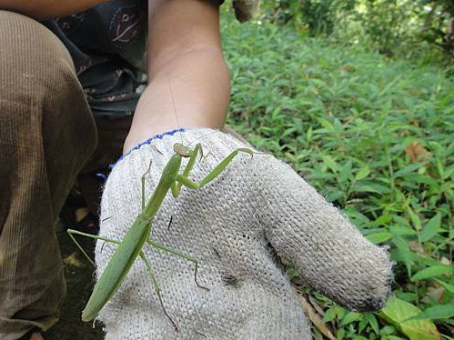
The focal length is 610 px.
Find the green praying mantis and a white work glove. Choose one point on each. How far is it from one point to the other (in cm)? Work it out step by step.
Green praying mantis: at (146, 227), depth ~ 28.4 cm
White work glove: at (236, 276), depth ~ 27.7 cm
Difference across the image ~ 4.7 cm
Depth difference = 28.4 - 27.7 = 0.7 cm
Distance = sqrt(difference across the image**2 + depth difference**2) = sqrt(4.7**2 + 0.7**2) = 4.8 cm
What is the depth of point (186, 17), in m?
0.411
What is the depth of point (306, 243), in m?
0.258
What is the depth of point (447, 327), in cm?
34.6
